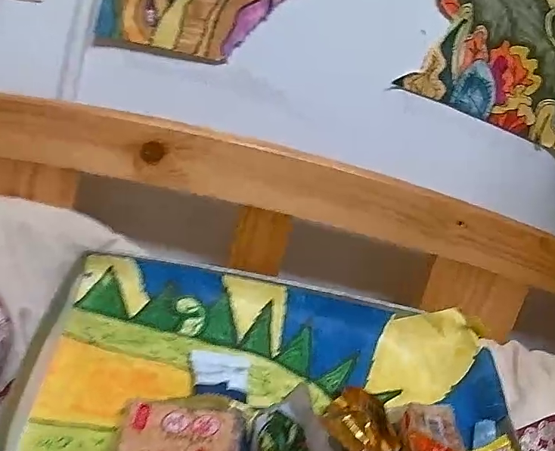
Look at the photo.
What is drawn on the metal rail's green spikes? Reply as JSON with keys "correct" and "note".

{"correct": false, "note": "The rail is wooden and has no green spikes; the green spikes are painted on the container below it."}

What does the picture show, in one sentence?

A brightly painted tray or box holding assorted wrapped packets sits in front of a wooden rail, with colorful artwork on the white wall behind.

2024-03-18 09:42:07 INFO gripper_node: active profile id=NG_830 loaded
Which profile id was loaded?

The loaded profile id was NG_830.

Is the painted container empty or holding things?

Holding things

Out of the spot at pixel x=327, y=321 and the gold foil wrapper at x=361, y=424, which one is the farther away?

spot at pixel x=327, y=321

